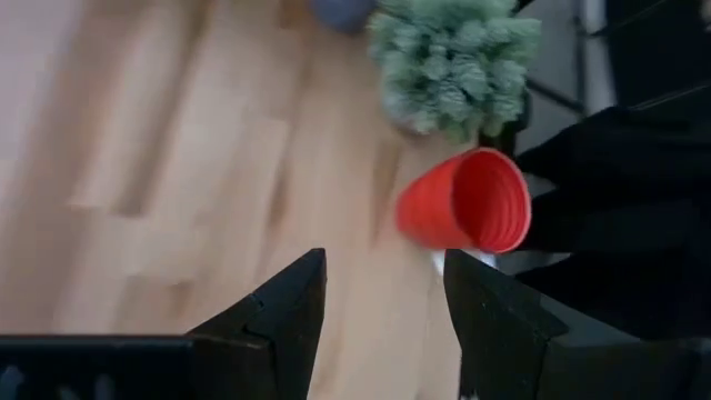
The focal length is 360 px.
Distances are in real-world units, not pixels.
what is distance between pixel <240, 228> and pixel <471, 210>
Answer in a sentence.
Answer: The distance of pixel <240, 228> from pixel <471, 210> is about 209 millimeters.
what is distance between pixel <318, 226> and pixel <256, 57>
Answer in a sentence.
Answer: The distance of pixel <318, 226> from pixel <256, 57> is about 166 millimeters.
what is distance between pixel <291, 191> and pixel <246, 367>
Answer in a sentence.
Answer: The distance of pixel <291, 191> from pixel <246, 367> is about 282 millimeters.
What's the range from the camera to pixel <471, 210>? Answer in a sentence.
Answer: Pixel <471, 210> lies at roughly 339 millimeters from the camera.
I need to know which of pixel <256, 57> and pixel <557, 37> is farther from the camera. Answer in a sentence.
Answer: Comparing pixel <557, 37> and pixel <256, 57>, the more distant object is pixel <557, 37>.
Is pixel <246, 367> farther from the camera than pixel <240, 228>, or is it the other way around? Answer in a sentence.
Answer: Of pixel <246, 367> and pixel <240, 228>, the more distant from the viewpoint is pixel <240, 228>.
What's the distance from my viewpoint to pixel <318, 226>? Answer in a sentence.
Answer: Pixel <318, 226> is at a depth of 330 millimeters.
